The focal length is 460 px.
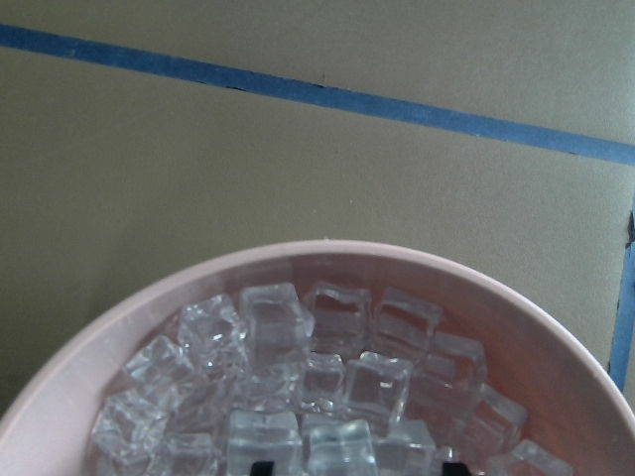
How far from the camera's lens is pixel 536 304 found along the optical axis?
0.755 feet

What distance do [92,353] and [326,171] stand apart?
133 millimetres

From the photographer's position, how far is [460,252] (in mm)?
229

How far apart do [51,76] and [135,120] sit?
0.142 ft

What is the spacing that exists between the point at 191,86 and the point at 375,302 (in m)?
0.13

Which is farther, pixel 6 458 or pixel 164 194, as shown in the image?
pixel 164 194

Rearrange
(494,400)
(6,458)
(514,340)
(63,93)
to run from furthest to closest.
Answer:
(63,93) → (494,400) → (514,340) → (6,458)

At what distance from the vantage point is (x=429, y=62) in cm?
22.8

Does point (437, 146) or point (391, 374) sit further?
point (437, 146)

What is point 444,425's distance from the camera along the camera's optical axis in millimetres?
177

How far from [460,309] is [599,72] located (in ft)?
0.54

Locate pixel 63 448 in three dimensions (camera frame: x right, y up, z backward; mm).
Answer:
(-85, -71, -152)

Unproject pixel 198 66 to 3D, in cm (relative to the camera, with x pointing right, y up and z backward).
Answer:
(-5.7, 8.1, -21.9)

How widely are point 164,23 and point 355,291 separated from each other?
6.16 inches

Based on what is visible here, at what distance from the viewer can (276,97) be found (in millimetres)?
222

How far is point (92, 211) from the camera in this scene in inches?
8.46

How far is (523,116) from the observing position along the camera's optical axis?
0.23 meters

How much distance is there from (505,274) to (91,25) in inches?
9.20

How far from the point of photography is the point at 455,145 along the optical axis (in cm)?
22.9

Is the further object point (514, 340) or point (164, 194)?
point (164, 194)

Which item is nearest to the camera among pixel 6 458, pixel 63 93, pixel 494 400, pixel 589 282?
pixel 6 458

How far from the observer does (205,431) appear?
6.63 inches

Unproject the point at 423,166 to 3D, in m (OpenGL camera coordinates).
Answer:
(0.052, 0.035, -0.228)
